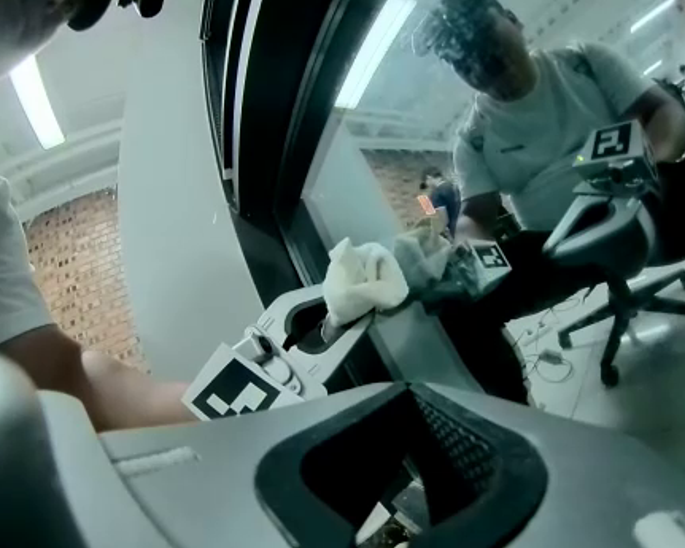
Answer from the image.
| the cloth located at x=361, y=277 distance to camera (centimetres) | 22.8 |
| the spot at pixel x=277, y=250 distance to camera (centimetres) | 57.4 |
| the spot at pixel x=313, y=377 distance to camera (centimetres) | 23.5 |
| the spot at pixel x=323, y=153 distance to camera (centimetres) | 47.7 |
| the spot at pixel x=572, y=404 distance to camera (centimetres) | 47.6 |
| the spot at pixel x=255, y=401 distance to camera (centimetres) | 18.9 |
